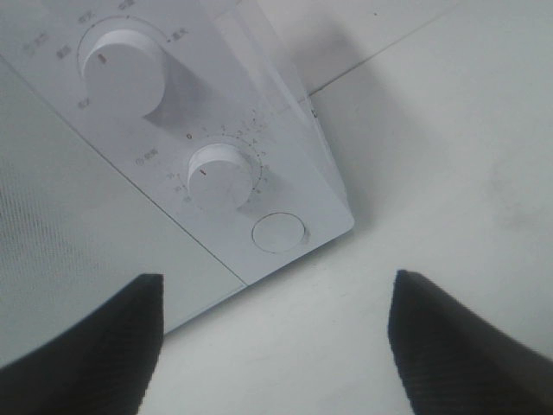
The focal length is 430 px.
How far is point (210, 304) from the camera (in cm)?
32.2
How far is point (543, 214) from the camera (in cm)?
24.2
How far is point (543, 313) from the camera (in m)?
0.207
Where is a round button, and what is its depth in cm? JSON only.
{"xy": [278, 232], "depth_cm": 28.5}
